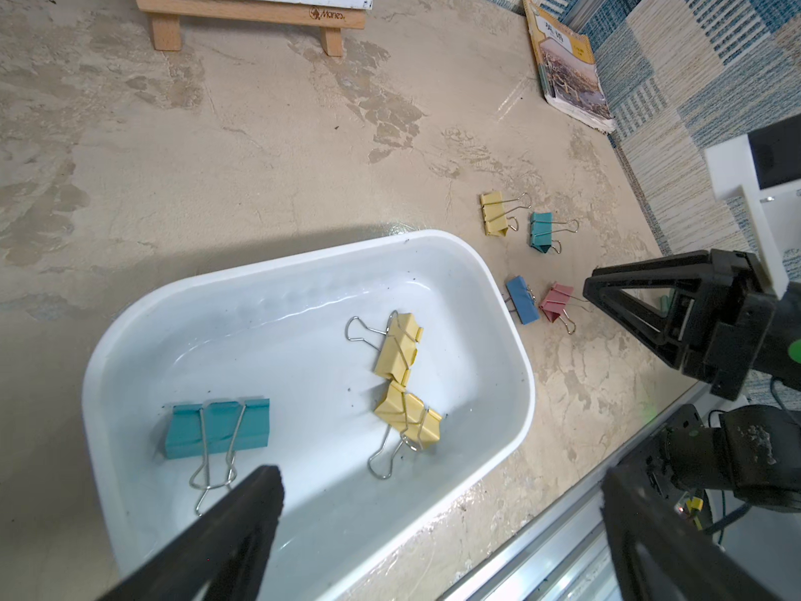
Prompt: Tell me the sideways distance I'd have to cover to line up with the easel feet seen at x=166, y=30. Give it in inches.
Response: 9.0 inches left to line up with the easel feet seen at x=166, y=30.

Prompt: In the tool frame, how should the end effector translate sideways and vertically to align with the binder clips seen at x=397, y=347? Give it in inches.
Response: The sideways and vertical offset from the gripper's axis to the binder clips seen at x=397, y=347 is 1.5 inches left and 2.8 inches down.

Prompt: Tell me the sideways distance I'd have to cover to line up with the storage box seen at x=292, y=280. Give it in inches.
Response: 3.8 inches left to line up with the storage box seen at x=292, y=280.

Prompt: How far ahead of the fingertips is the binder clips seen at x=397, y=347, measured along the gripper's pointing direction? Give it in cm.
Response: Approx. 16.0 centimeters.

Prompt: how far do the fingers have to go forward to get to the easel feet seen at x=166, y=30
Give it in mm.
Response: 273 millimeters or so.

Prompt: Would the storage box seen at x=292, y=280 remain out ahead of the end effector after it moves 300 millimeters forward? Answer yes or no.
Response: No

